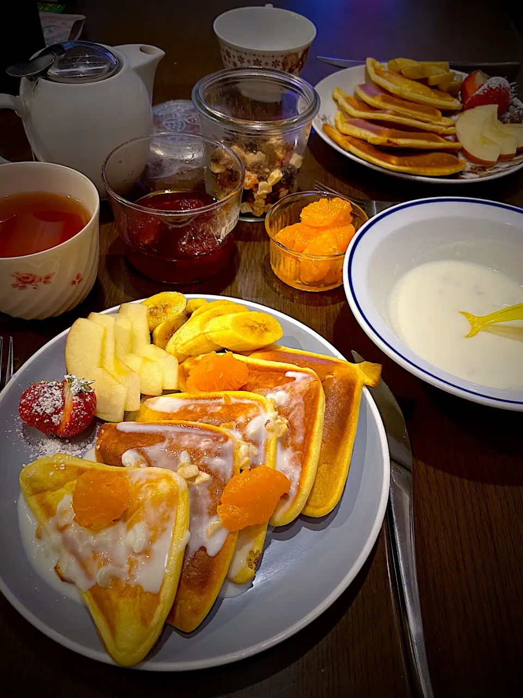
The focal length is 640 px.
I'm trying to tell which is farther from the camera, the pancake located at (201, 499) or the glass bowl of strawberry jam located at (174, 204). glass bowl of strawberry jam
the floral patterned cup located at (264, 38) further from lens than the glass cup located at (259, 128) Yes
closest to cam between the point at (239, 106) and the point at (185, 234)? point at (185, 234)
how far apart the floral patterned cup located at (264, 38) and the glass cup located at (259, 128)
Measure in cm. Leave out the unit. 21.1
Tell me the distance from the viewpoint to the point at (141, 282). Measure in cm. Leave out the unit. 48.5
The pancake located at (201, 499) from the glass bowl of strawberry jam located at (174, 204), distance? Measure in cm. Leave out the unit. 24.4
